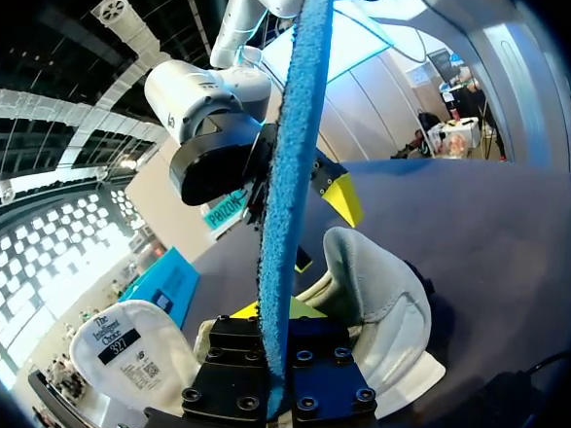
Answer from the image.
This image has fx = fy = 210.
**Relative to the surface at (x=358, y=303), how far back does the surface at (x=176, y=123) sit?
[A] 12.1 cm
[B] 7.2 cm**
A

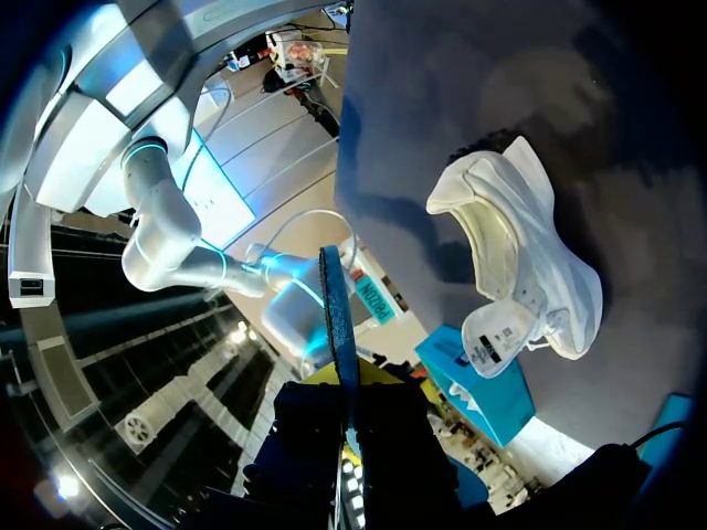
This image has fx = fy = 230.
**Relative to the surface at (x=393, y=181), how far back does the surface at (x=468, y=449) sit?
[A] 830.9 cm
[B] 496.4 cm**
B

